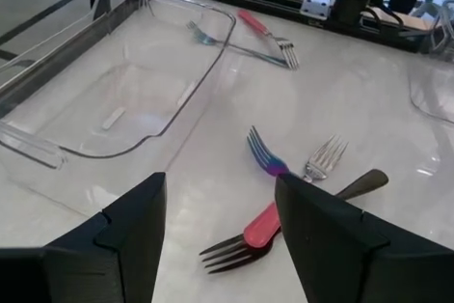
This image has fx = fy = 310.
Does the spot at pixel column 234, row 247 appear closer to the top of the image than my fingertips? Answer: No.
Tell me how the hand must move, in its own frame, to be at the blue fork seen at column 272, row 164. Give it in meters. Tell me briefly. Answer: You'd move 0.079 meters right, 0.099 meters down and 0.222 meters forward.
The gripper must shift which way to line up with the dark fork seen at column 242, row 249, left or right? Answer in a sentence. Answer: Compared with the jaws, the dark fork seen at column 242, row 249 is off to the right.
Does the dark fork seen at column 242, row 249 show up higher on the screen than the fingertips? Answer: No.
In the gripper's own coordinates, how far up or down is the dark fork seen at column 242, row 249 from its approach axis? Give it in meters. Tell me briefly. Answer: Go 0.141 meters down.
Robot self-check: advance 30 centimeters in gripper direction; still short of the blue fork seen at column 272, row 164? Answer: No.
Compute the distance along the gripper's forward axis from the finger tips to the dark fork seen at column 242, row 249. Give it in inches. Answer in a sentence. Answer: The approach-axis offset between the TCP and the dark fork seen at column 242, row 249 is 5.2 inches.
